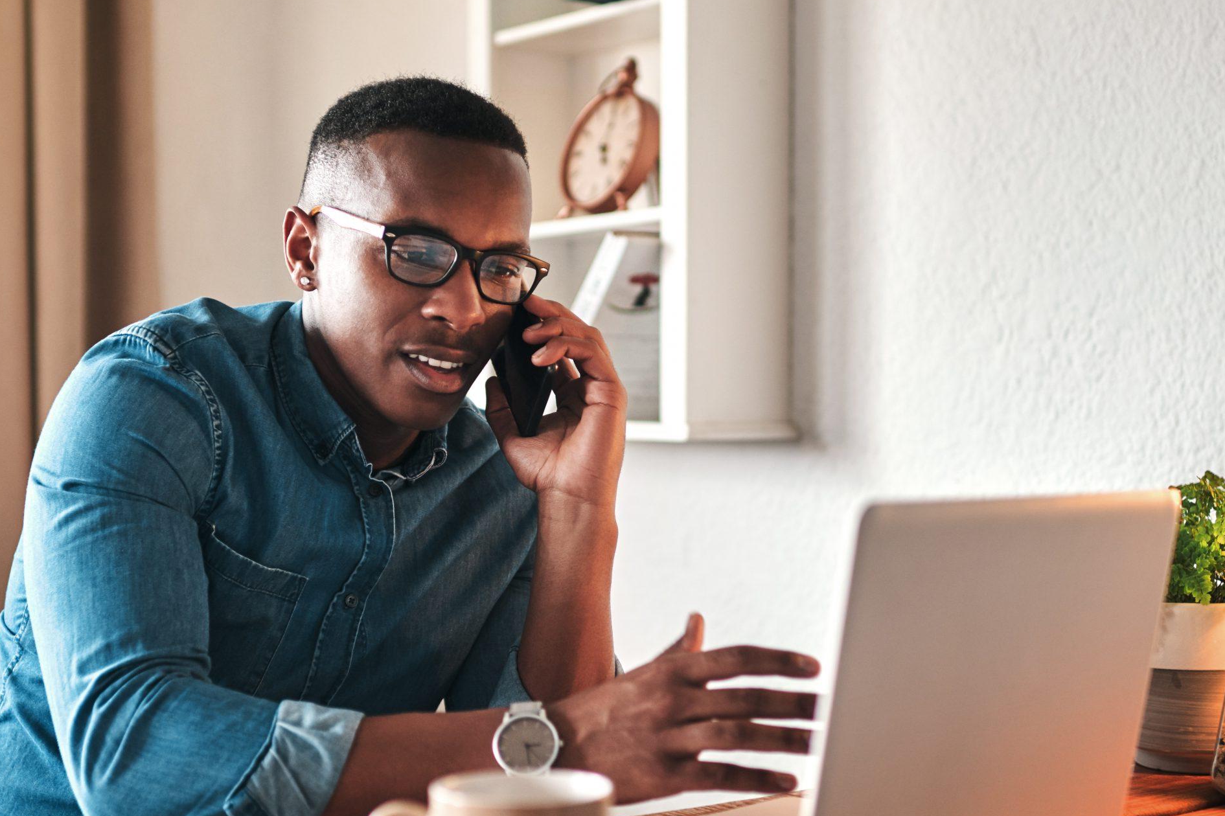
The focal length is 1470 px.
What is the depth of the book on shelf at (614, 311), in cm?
205.5
